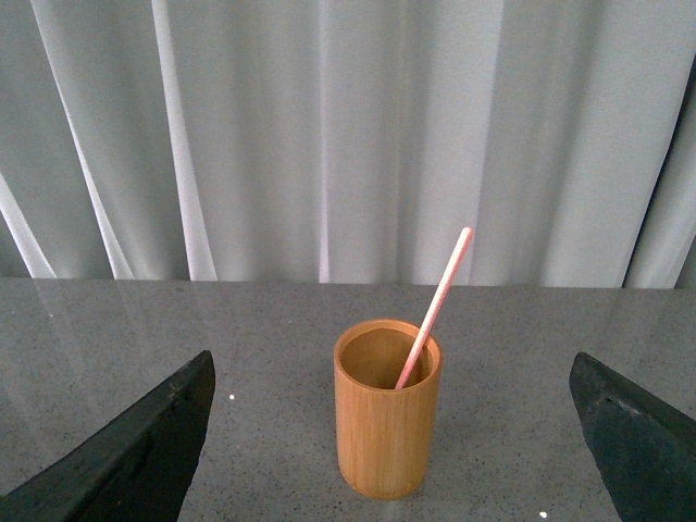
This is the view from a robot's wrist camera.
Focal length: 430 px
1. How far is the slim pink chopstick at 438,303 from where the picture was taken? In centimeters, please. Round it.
Roughly 32 cm.
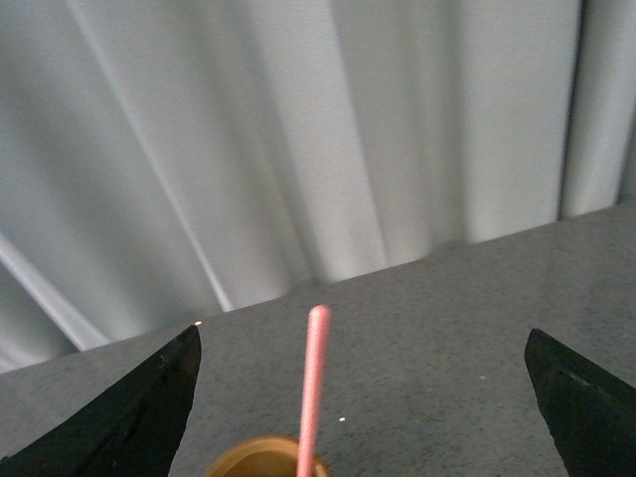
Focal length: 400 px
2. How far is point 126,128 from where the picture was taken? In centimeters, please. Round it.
Roughly 39 cm.
